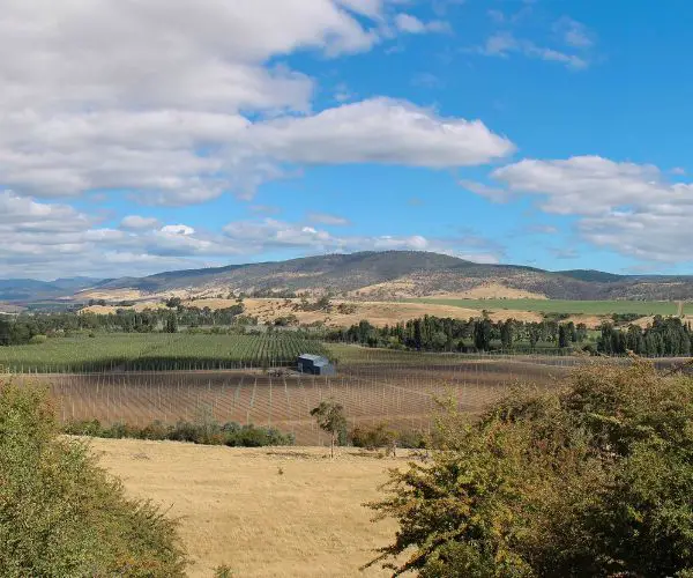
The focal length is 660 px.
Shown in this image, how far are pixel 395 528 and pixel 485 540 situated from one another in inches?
932

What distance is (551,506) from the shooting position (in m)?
17.2

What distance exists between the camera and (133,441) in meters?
66.8

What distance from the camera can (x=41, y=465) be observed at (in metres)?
20.3

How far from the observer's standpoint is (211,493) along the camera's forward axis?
4547cm

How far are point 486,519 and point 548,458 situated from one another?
32.0 feet

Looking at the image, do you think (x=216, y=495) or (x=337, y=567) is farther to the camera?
(x=216, y=495)

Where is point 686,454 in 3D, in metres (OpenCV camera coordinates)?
(7.85, 3.82, 15.23)

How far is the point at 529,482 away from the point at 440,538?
4128 millimetres

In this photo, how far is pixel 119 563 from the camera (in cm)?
1841

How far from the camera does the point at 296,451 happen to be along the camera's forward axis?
65.1m

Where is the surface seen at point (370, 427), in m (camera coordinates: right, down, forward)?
(2.74, 15.97, 76.44)

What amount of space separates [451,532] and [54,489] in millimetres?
10949

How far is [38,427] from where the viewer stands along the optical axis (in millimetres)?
29109

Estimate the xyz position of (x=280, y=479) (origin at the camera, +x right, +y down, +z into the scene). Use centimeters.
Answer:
(-505, 1444, 5019)

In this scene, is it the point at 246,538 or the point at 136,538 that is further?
the point at 246,538

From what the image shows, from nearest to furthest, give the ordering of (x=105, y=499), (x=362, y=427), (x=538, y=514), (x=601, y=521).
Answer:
1. (x=601, y=521)
2. (x=538, y=514)
3. (x=105, y=499)
4. (x=362, y=427)

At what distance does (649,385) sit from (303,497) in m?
23.9

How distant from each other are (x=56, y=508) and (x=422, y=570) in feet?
31.2

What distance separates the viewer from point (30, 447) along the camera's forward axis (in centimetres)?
2492

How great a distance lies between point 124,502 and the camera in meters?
25.9

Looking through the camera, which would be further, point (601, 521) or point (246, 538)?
point (246, 538)

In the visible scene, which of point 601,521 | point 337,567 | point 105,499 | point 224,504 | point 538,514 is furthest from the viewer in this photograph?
point 224,504
